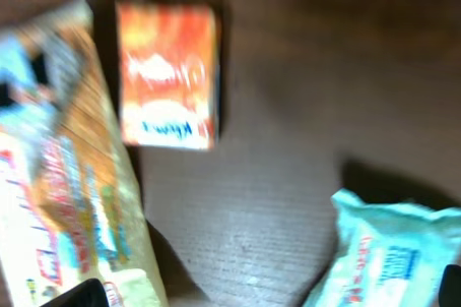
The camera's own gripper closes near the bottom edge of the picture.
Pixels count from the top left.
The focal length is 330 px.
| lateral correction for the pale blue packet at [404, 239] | right |
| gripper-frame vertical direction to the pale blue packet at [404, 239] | down |
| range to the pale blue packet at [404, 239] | 17.6 centimetres |
